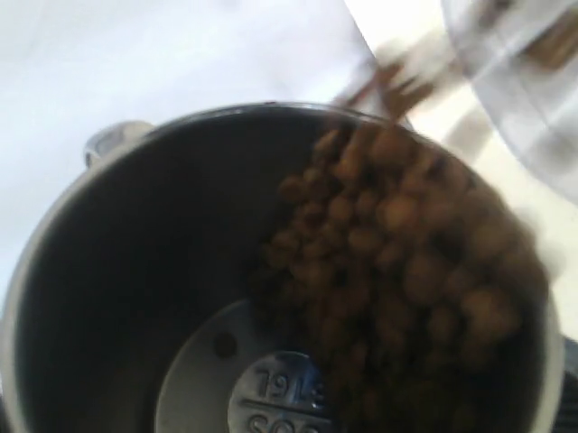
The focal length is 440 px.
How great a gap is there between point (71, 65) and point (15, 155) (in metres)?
0.094

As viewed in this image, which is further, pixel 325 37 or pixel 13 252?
pixel 325 37

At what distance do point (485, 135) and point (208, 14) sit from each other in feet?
0.946

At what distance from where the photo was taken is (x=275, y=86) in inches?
17.66

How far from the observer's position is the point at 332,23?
1.530 feet

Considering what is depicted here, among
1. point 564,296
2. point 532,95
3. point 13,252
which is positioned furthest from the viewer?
point 564,296

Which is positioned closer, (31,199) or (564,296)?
(31,199)

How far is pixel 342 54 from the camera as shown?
0.468 metres

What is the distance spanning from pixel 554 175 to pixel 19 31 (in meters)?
0.474

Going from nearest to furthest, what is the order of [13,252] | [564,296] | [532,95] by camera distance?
[532,95], [13,252], [564,296]

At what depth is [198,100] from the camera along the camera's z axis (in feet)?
1.412

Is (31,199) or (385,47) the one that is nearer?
(31,199)

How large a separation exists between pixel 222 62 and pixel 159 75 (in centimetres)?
6.2

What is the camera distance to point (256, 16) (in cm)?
44.6

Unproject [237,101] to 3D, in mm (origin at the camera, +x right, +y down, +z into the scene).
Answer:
(-48, -94, 439)

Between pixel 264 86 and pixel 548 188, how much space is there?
0.901 feet

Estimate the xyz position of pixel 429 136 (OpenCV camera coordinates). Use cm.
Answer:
(16.1, -6.8, 50.4)

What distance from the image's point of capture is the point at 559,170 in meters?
0.362

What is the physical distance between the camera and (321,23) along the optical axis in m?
0.463

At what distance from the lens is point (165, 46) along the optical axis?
42.5 centimetres

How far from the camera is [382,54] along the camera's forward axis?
481 mm

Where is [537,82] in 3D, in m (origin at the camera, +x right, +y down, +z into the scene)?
(0.184, -0.084, 0.330)

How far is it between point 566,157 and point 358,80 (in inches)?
8.25
